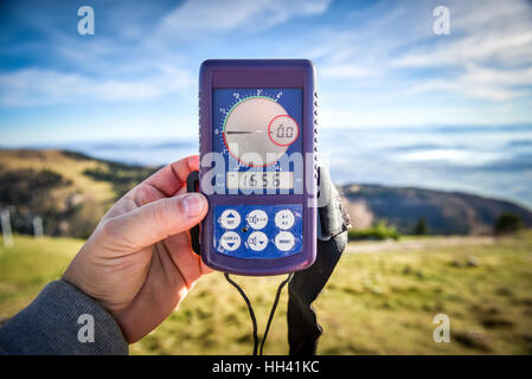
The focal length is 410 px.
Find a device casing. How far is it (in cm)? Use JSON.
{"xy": [308, 130], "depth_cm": 28.0}
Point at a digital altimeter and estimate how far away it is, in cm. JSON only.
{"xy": [258, 164], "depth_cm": 28.2}
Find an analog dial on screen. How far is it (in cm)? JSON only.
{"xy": [258, 130], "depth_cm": 28.1}
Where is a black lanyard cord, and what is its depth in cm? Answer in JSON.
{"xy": [252, 312], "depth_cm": 27.1}
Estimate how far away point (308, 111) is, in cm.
28.0
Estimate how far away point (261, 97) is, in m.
0.28
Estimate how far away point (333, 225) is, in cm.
27.7
